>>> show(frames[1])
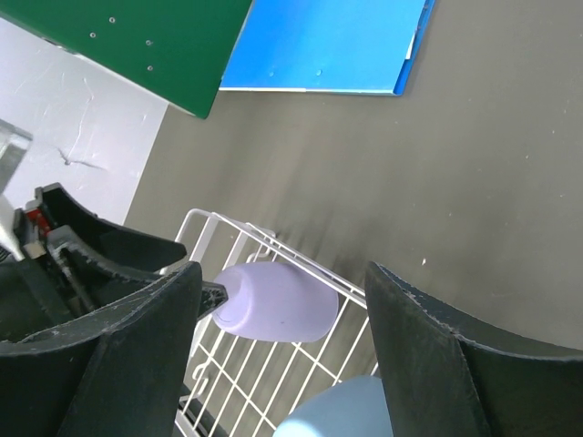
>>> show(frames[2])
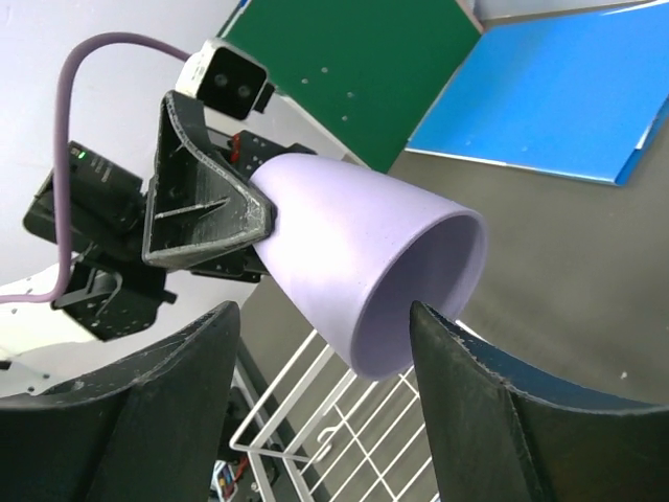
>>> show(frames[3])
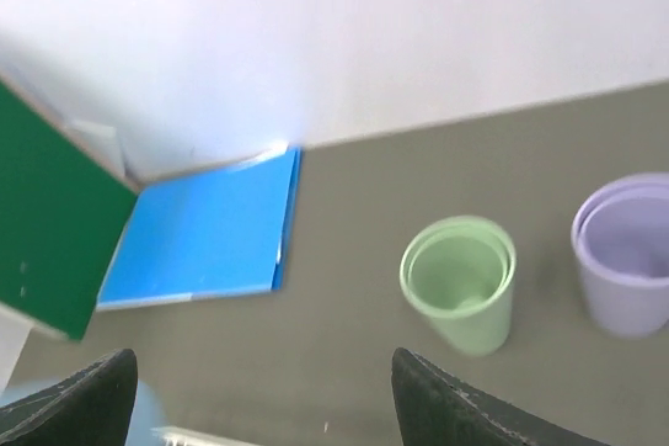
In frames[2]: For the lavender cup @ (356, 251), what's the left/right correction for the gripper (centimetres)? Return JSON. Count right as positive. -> {"right_cm": 1.1}
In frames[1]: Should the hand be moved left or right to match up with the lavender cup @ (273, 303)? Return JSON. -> {"result": "left"}
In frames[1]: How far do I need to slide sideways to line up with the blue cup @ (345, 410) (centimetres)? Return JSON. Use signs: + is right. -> {"right_cm": 4.0}
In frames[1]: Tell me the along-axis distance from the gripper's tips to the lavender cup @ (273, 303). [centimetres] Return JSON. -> {"result_cm": 5.7}
